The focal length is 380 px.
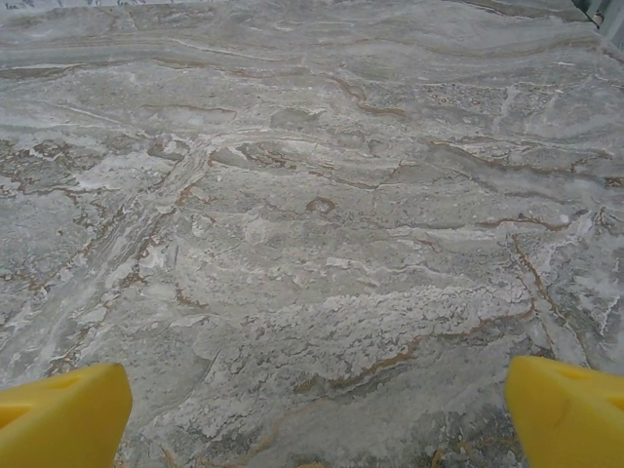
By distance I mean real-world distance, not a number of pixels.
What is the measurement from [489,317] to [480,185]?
7.9 cm

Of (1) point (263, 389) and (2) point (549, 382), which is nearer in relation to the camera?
(2) point (549, 382)

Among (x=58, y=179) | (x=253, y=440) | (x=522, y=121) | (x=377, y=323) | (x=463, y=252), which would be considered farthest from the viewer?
(x=522, y=121)

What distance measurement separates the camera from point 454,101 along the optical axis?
0.256 metres

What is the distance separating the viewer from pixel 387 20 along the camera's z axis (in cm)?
32.9

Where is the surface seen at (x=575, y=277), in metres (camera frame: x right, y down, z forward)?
(0.120, 0.020, 0.172)

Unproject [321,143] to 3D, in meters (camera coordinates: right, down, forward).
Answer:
(0.005, -0.055, 0.233)

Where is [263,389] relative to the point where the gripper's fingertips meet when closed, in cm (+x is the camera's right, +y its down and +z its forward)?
(-2.0, 2.5, 5.4)

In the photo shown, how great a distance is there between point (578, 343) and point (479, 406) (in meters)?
0.052

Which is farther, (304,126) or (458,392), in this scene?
(304,126)

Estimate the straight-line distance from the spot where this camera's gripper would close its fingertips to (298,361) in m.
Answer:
0.062

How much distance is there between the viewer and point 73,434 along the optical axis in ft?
0.244

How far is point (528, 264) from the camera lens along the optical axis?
17.7cm

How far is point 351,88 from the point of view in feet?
0.879

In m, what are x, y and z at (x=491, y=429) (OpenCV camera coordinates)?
(0.065, 0.071, 0.136)

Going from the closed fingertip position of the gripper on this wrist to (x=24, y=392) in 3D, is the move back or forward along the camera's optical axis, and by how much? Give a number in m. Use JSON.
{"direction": "back", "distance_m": 0.017}

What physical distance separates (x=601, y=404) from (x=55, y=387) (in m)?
0.105

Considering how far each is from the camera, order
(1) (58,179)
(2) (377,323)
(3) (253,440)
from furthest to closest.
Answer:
(1) (58,179)
(2) (377,323)
(3) (253,440)

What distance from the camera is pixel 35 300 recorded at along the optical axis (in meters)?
0.173

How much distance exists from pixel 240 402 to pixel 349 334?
0.051 m

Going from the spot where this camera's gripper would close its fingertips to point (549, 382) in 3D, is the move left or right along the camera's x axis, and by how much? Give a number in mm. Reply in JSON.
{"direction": "right", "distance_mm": 48}

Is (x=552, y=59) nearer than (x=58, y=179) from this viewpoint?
No

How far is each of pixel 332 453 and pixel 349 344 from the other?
41 millimetres

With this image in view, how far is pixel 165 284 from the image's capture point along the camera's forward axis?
17.6 centimetres

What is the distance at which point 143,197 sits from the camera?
0.210m

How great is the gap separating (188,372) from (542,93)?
0.279 meters

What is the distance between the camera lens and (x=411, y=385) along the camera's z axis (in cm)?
14.6
